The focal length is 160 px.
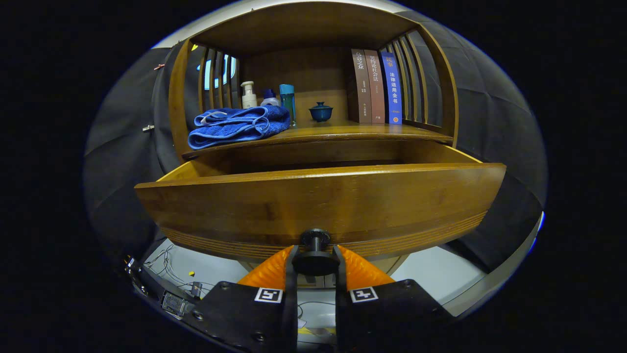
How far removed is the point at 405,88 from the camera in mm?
315

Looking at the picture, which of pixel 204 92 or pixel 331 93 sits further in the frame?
pixel 331 93

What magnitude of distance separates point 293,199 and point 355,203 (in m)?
0.051

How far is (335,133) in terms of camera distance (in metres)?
0.232

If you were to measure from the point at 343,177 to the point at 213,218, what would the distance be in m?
0.138

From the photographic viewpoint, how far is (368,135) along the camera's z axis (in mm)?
218

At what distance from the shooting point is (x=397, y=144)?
383 millimetres

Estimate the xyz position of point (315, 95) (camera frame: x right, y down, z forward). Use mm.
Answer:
(-4, -346, 479)

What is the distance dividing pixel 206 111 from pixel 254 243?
1.028ft

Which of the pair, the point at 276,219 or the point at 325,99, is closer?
the point at 276,219

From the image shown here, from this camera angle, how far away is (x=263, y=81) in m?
0.441

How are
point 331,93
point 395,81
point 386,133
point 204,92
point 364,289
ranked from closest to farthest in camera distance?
point 364,289, point 386,133, point 204,92, point 395,81, point 331,93

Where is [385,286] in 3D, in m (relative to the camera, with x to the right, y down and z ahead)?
(0.036, 0.062, 0.062)

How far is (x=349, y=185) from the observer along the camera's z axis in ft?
0.403

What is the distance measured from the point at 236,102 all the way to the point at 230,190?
475mm

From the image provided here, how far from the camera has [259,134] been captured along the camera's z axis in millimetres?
229

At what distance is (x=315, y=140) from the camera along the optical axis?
0.734ft

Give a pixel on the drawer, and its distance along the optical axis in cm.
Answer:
[318,206], 13.1 cm
